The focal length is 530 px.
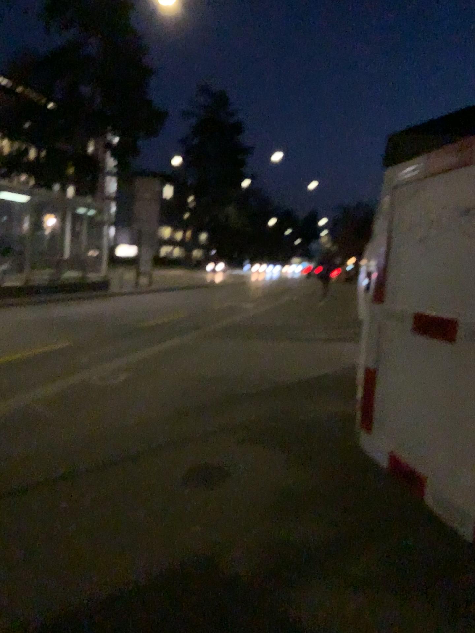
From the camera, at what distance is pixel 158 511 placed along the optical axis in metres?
2.85

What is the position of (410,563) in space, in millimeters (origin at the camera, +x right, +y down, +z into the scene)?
(821, 1199, 2508)

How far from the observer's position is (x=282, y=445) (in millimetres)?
4062

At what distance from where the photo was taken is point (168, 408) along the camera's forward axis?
482cm

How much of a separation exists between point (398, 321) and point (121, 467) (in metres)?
2.07

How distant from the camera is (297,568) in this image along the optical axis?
2.40 m

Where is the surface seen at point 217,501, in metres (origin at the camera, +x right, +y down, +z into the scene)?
(-0.11, 1.09, 3.02)

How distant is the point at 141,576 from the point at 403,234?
2626 mm

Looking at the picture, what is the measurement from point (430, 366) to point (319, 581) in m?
1.44

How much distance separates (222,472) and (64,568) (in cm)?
134

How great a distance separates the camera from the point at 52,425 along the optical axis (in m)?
4.15

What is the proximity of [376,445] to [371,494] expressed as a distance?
69cm

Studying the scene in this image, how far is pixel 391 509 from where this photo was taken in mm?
3055

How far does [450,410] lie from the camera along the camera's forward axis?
2938 mm

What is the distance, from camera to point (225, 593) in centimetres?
219

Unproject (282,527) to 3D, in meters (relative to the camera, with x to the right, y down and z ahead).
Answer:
(0.24, 1.14, 2.78)

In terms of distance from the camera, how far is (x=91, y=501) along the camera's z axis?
292 centimetres
